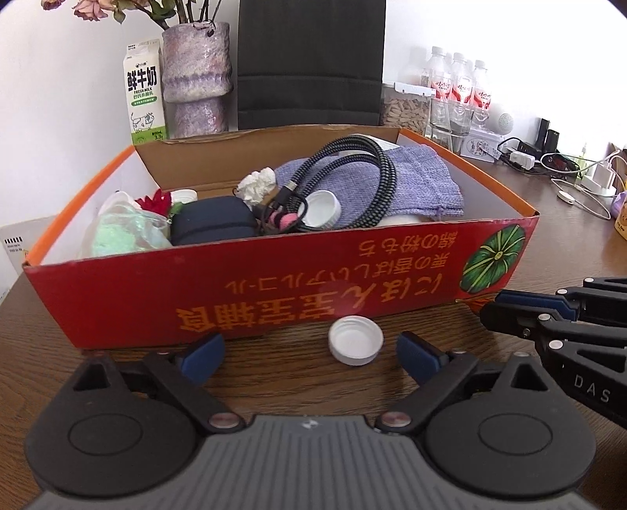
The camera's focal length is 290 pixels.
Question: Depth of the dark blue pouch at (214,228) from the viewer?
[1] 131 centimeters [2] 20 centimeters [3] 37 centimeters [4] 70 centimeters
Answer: 2

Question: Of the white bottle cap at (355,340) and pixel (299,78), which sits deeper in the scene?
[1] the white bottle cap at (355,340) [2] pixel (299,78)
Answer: 2

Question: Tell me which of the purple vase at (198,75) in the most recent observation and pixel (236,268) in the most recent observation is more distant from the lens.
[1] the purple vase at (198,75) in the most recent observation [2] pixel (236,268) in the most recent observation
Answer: 1

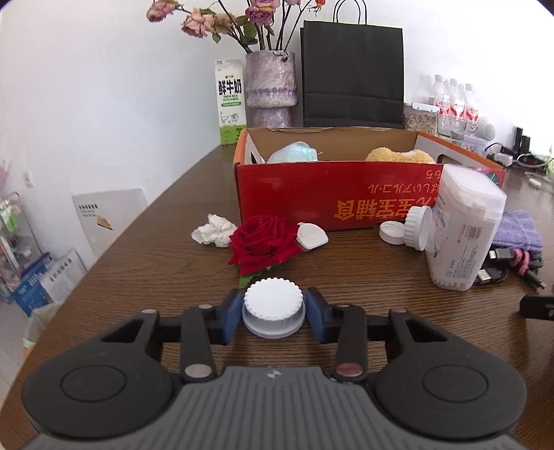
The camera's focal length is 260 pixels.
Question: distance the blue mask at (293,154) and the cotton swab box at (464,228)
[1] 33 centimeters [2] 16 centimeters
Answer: 2

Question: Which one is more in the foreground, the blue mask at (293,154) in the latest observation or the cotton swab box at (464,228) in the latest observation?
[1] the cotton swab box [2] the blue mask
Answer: 1

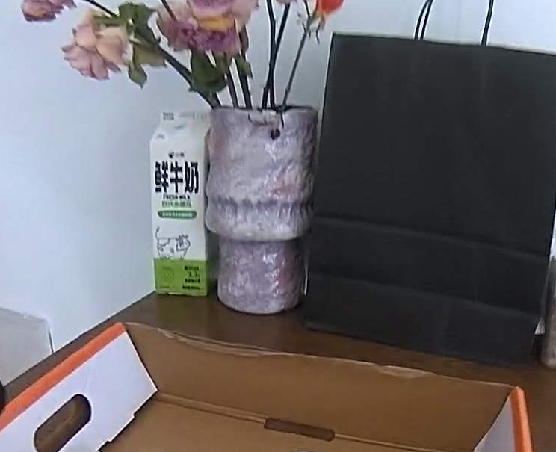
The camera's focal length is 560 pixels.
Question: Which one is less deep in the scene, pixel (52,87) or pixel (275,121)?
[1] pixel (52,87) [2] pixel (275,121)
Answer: 2

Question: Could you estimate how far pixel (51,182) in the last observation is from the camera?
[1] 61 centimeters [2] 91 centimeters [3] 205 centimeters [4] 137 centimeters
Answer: 2

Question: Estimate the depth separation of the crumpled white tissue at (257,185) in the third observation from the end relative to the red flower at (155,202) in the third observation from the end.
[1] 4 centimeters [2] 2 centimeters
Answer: 1

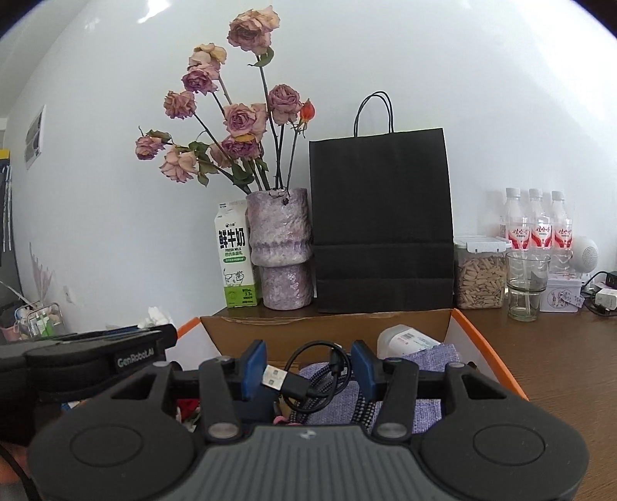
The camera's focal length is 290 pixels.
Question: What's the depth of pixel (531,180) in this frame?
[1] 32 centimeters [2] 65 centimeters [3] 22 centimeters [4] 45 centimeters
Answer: 4

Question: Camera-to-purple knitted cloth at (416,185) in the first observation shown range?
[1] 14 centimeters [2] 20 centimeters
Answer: 2

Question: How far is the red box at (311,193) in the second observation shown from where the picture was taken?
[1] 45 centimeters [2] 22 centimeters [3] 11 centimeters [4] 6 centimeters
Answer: 2

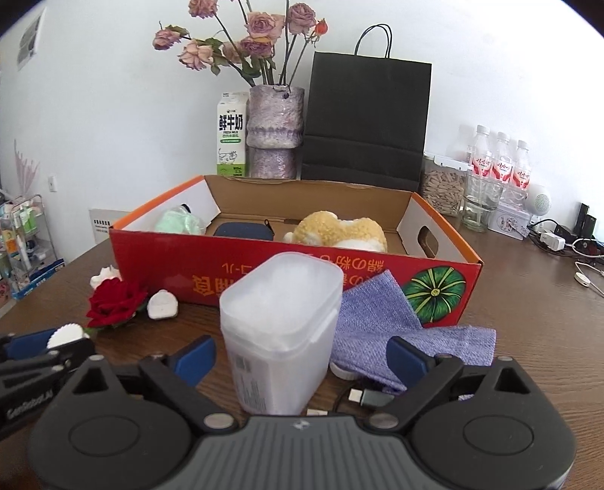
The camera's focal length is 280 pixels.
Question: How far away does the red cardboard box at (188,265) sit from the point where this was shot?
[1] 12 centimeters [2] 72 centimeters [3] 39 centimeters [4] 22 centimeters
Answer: 4

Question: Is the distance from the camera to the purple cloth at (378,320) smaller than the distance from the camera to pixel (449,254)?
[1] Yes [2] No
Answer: 1

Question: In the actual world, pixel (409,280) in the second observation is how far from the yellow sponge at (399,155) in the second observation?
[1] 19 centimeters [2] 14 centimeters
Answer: 1

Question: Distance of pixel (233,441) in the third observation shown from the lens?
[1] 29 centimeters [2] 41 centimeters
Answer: 2

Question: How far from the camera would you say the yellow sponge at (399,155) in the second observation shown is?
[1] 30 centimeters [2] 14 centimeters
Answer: 1

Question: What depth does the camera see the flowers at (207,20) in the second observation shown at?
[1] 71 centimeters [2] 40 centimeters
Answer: 2

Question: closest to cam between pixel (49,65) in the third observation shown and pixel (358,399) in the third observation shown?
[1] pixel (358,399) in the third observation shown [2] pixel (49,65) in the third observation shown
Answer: 1

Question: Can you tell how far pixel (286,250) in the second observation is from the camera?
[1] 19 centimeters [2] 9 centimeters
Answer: 1

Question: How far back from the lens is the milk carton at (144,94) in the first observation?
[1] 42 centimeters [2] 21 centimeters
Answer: 1

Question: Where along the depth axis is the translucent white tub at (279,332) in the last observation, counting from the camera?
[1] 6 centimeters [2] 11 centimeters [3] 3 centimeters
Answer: 2

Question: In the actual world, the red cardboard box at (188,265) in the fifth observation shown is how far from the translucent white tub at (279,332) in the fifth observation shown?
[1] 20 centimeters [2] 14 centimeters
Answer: 2

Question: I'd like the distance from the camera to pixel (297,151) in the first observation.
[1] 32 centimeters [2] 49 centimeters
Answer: 1

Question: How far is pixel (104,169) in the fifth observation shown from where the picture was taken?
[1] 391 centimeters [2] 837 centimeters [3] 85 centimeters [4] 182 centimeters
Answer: 3

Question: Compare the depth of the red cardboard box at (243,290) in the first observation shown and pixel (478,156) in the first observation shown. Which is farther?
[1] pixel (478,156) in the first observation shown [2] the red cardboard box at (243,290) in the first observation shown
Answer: 1

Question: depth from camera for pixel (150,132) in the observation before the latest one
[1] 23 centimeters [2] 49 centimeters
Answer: 2

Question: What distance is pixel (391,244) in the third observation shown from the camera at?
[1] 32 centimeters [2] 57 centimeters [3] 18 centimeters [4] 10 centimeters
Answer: 2

